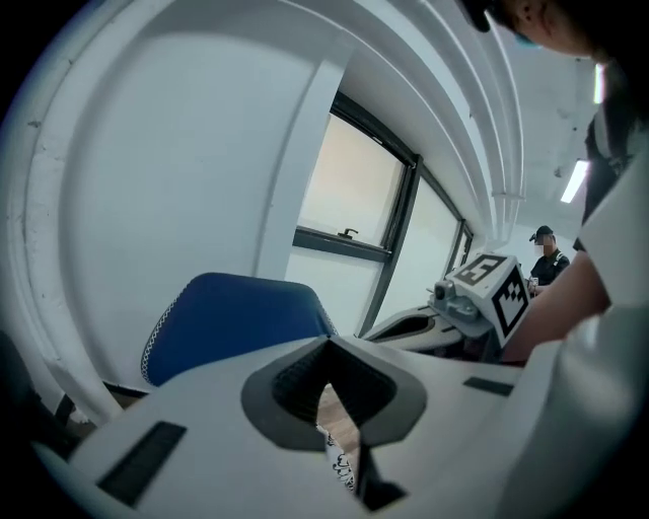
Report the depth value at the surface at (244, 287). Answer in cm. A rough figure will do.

28 cm

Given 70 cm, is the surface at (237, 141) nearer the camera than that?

yep

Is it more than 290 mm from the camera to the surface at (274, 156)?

yep

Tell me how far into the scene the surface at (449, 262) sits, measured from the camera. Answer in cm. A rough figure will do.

194 cm

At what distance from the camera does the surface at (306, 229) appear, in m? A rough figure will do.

0.78 m

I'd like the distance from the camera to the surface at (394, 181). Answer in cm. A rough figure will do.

102 cm

